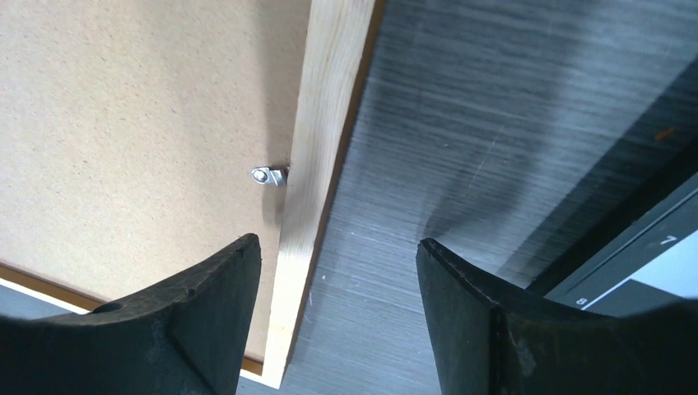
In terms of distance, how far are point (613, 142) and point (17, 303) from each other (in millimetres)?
500

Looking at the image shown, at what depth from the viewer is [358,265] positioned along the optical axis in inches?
6.91

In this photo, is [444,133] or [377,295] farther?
[377,295]

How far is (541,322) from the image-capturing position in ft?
0.192

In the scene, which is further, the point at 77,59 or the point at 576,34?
the point at 77,59

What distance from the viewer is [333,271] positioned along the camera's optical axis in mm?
184

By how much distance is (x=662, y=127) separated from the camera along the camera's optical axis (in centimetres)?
9.9

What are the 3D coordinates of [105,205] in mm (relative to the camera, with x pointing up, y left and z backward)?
(-2, 125, -185)

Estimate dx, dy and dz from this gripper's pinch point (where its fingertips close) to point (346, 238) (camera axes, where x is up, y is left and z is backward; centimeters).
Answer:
(0.1, -0.4, -1.5)

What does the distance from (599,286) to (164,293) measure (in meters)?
0.131

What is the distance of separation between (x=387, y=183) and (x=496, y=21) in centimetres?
6.5

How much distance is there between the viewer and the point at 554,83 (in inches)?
3.88

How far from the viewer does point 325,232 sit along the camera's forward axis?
0.166 metres

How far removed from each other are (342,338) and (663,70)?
0.204m

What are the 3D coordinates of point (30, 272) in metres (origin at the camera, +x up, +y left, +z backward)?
(-0.055, 0.244, -0.274)

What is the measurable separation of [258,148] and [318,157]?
28 millimetres

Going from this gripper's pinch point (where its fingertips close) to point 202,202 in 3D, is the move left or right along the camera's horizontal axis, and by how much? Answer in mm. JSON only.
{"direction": "left", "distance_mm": 62}

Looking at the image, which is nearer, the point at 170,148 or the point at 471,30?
the point at 471,30

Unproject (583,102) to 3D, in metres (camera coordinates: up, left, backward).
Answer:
(0.028, -0.068, -0.100)

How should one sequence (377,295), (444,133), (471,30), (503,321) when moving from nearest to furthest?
(503,321) → (471,30) → (444,133) → (377,295)

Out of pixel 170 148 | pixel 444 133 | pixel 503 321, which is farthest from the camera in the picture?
pixel 170 148

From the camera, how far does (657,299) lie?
0.114 metres

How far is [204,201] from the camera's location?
162 millimetres

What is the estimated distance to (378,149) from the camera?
0.128 m

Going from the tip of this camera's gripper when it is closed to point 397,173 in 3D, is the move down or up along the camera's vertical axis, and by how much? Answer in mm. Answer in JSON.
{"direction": "up", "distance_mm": 29}

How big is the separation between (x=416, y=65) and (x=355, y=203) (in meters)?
0.062

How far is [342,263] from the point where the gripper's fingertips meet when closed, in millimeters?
32
